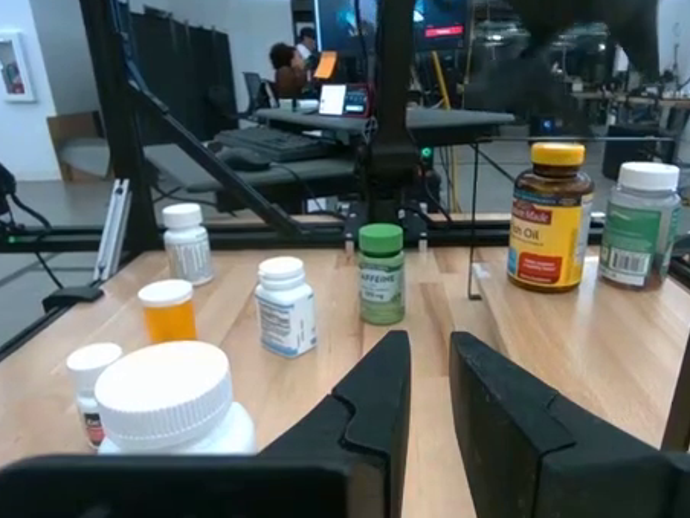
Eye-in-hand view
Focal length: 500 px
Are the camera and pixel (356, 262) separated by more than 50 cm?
yep
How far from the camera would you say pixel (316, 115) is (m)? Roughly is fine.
approximately 1.24 m
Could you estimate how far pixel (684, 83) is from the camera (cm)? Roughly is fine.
approximately 367 cm
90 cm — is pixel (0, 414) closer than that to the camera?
yep
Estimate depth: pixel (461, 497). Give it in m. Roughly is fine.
approximately 0.30 m
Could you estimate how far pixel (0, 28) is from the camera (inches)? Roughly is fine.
approximately 171 in
